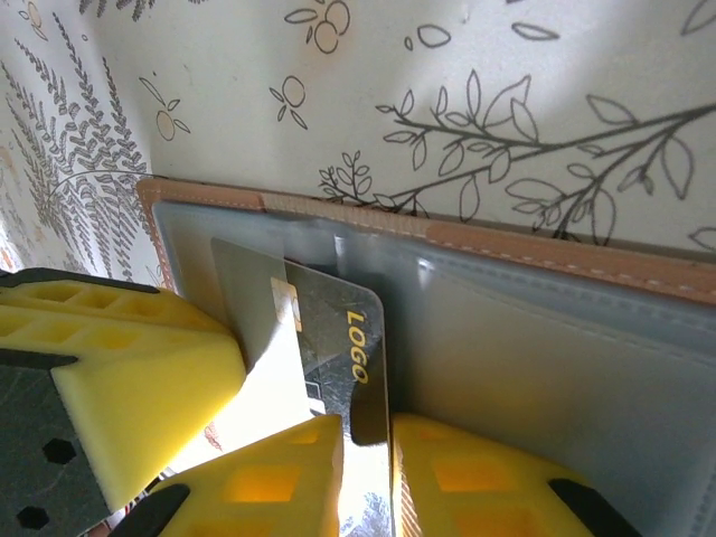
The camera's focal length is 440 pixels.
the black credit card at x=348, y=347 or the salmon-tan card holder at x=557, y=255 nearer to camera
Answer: the salmon-tan card holder
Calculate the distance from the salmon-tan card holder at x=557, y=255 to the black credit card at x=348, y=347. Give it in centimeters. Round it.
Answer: 5 centimeters
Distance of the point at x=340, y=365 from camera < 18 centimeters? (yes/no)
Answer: yes
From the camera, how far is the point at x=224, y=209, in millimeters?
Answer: 108 millimeters
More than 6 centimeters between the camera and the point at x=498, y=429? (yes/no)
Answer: yes
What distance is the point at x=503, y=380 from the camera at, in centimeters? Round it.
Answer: 7 centimeters
